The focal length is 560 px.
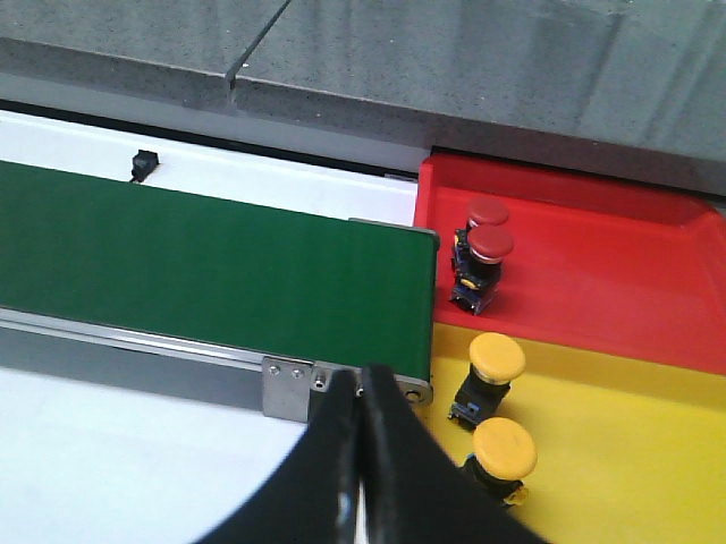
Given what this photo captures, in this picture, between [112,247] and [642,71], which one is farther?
[642,71]

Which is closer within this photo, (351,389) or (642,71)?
(351,389)

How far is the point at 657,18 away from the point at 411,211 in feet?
1.95

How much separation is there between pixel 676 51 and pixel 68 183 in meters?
0.79

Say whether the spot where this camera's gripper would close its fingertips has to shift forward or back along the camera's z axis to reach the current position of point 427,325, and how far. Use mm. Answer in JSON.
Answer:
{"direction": "forward", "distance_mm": 283}

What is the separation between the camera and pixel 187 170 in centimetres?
62.2

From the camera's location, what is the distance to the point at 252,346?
0.37 m

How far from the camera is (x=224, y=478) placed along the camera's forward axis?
14.71 inches

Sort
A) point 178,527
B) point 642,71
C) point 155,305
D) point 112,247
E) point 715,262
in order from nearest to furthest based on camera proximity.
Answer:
point 178,527, point 155,305, point 112,247, point 715,262, point 642,71

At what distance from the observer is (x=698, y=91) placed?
0.69 m

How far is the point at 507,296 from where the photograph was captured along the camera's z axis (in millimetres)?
525

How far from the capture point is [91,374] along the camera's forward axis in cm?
42.1

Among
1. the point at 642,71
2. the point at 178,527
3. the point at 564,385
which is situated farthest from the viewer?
the point at 642,71

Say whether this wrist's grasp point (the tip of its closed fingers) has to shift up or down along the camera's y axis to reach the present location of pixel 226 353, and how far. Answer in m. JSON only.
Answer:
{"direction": "down", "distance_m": 0.030}

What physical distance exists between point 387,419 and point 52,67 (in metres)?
0.66

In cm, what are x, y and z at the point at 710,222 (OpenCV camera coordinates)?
(37.3, -3.9, 59.9)

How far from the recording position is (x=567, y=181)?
61.4 cm

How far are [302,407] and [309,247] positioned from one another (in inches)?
4.87

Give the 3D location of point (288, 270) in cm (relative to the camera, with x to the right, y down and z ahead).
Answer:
(-5.4, 0.9, 42.4)

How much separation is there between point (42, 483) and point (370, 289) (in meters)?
0.25

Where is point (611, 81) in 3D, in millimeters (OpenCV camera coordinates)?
(307, -216, 685)

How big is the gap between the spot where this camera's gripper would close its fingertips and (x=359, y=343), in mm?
265

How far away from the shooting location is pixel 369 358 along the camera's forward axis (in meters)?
0.37

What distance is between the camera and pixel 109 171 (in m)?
0.60

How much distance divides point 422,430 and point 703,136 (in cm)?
64.4

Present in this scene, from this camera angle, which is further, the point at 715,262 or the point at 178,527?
the point at 715,262

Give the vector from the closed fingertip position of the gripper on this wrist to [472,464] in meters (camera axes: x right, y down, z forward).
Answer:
(0.066, 0.094, 0.228)
